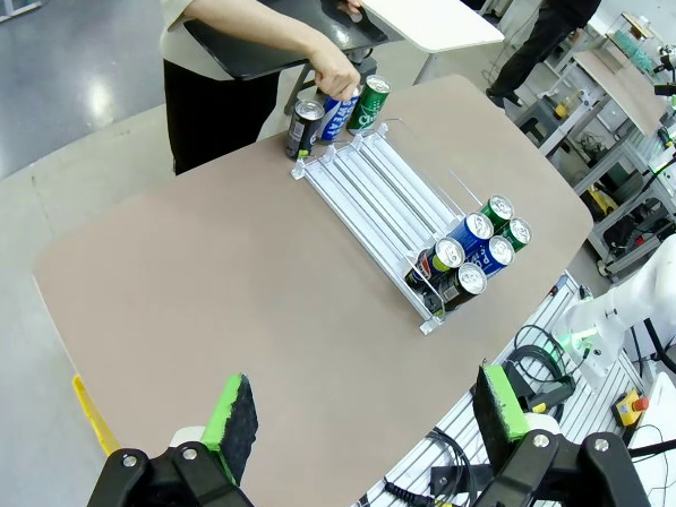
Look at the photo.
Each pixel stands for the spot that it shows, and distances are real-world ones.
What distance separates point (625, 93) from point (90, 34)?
approx. 10 feet
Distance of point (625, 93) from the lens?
approx. 6 feet
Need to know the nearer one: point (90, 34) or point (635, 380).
point (635, 380)
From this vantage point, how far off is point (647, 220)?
approx. 7 feet
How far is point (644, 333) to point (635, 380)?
approx. 4 feet
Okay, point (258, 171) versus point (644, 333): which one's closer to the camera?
point (258, 171)
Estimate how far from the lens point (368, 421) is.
approx. 2 feet
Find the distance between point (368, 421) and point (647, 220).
approx. 8 feet
